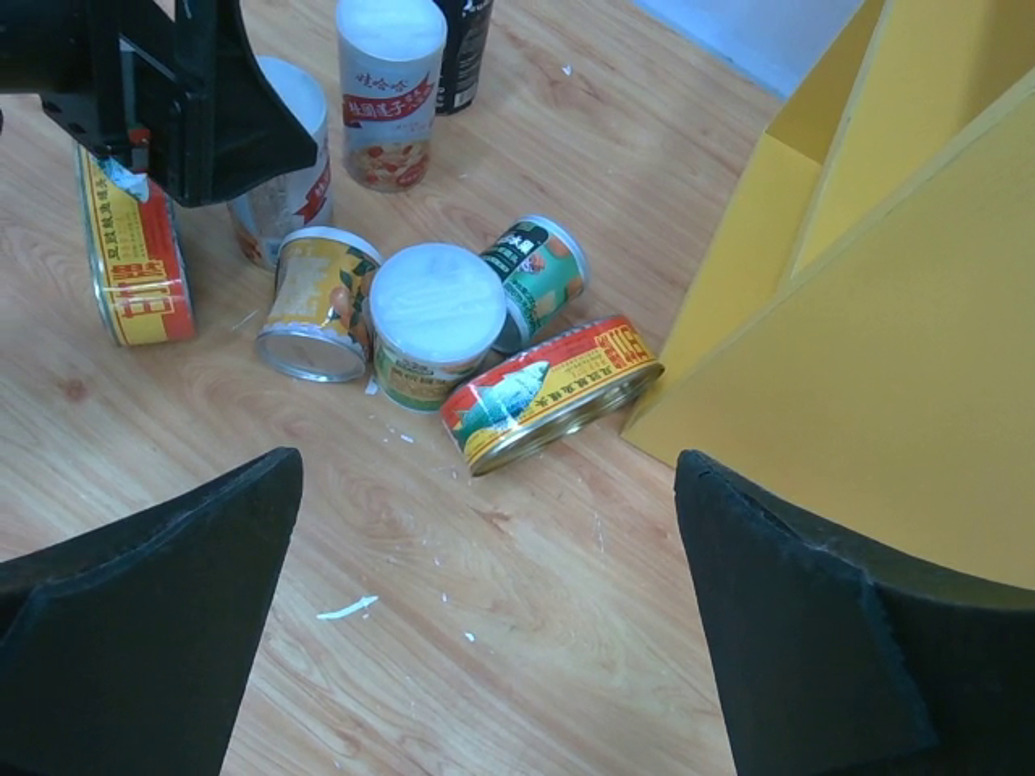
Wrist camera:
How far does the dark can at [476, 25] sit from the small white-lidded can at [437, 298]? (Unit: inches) about 9.1 in
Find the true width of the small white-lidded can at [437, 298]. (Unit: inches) about 2.7 in
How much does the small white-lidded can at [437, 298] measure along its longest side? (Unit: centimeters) about 10.3 cm
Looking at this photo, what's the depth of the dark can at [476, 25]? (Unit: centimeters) about 44.4 cm
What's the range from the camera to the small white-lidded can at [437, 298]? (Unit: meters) about 0.348 m
